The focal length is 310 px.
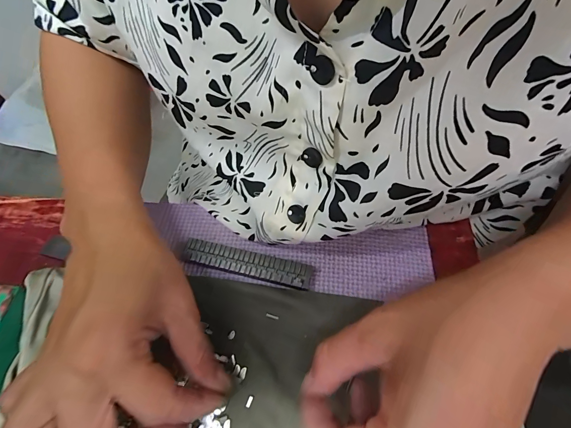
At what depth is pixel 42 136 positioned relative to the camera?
52.48 inches

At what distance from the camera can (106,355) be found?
132mm

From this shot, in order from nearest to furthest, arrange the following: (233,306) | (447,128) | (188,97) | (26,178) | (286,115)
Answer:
(447,128) < (286,115) < (188,97) < (233,306) < (26,178)

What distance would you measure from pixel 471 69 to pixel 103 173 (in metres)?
0.199

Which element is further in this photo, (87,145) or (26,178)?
(26,178)

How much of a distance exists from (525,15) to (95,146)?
0.739 ft

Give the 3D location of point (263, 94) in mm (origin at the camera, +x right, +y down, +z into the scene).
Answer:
(-11, -61, 158)

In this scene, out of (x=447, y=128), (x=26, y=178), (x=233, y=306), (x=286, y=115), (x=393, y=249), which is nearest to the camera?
(x=447, y=128)

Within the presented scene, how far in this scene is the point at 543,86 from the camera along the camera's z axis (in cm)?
10.4

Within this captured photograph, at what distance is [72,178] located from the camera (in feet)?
0.633

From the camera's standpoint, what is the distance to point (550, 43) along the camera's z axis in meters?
0.098

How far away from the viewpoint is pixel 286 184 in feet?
0.650

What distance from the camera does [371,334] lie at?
0.457ft

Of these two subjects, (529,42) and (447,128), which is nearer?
(529,42)

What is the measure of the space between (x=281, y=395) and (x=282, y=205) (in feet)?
0.389

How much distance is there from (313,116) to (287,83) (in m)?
0.020

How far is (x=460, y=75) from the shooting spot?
118 millimetres

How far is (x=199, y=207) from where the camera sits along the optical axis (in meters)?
0.265

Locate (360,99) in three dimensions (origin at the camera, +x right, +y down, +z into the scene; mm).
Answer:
(32, -50, 133)

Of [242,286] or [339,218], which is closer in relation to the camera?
[339,218]

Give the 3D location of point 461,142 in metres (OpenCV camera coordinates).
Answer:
(0.071, -0.029, 0.124)

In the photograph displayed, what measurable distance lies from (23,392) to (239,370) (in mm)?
110
